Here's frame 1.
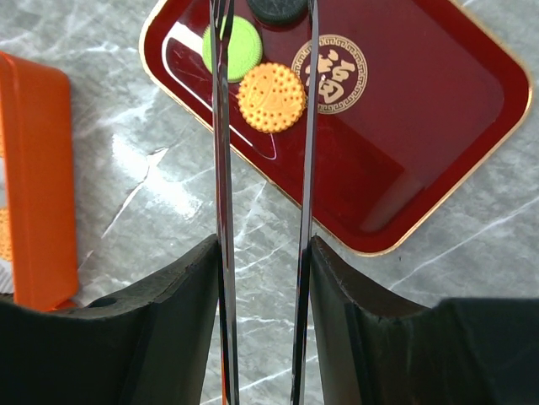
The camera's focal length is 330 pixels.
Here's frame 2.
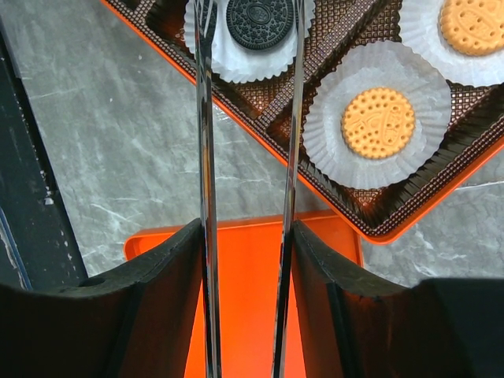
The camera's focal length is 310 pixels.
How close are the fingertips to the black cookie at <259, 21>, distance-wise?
0.146 m
